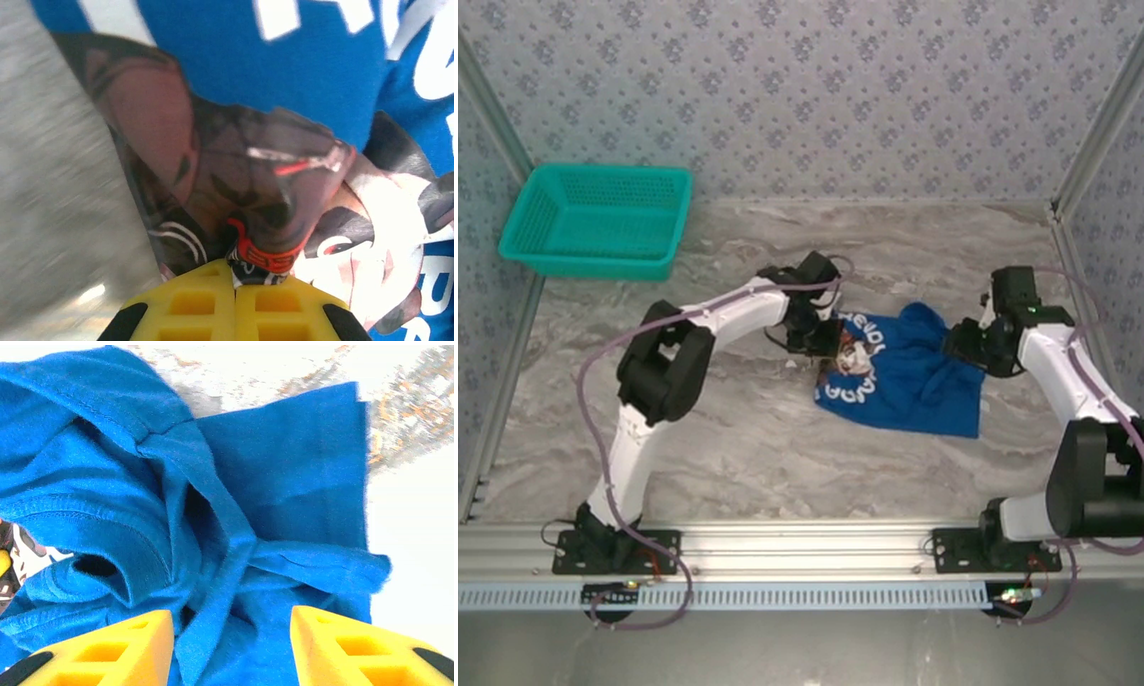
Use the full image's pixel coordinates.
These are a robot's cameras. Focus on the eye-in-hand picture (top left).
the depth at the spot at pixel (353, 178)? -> 8 cm.
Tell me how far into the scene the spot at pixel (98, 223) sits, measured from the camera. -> 7 cm.
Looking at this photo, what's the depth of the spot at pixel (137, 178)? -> 7 cm.
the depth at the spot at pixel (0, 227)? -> 7 cm.
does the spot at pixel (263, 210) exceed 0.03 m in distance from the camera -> Yes.
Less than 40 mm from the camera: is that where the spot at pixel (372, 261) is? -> No.
